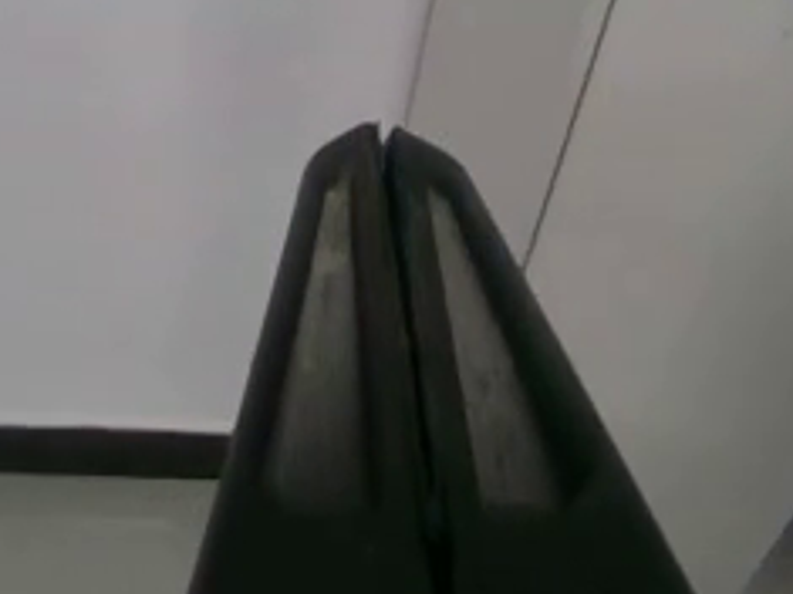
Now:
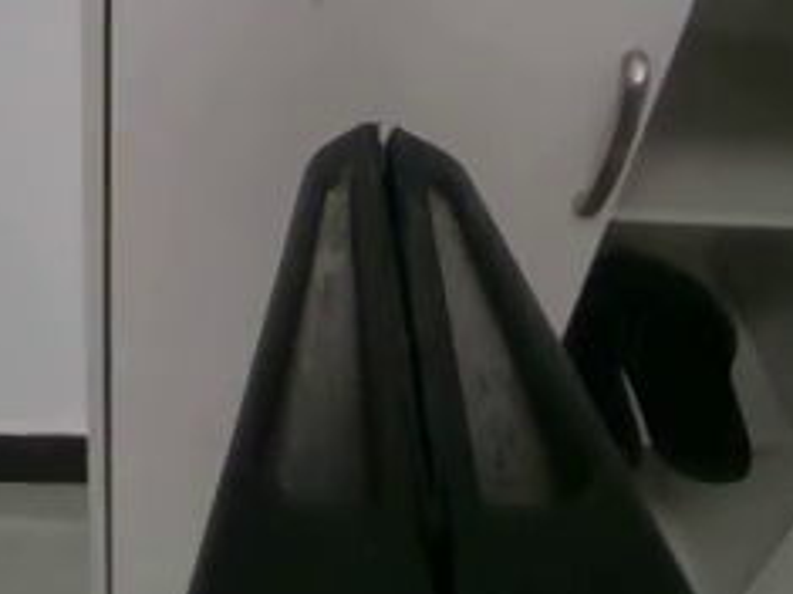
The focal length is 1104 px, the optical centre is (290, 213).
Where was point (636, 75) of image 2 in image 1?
out of view
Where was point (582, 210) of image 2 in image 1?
out of view
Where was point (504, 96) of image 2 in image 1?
out of view
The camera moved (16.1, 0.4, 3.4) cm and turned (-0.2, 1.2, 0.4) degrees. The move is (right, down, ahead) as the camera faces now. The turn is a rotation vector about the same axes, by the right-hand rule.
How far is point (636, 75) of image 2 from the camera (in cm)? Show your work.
Same point in image 1: out of view, so can't triangulate
Estimated depth: about 38.5 cm
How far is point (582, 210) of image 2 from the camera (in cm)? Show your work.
Same point in image 1: out of view, so can't triangulate
Estimated depth: about 42.7 cm
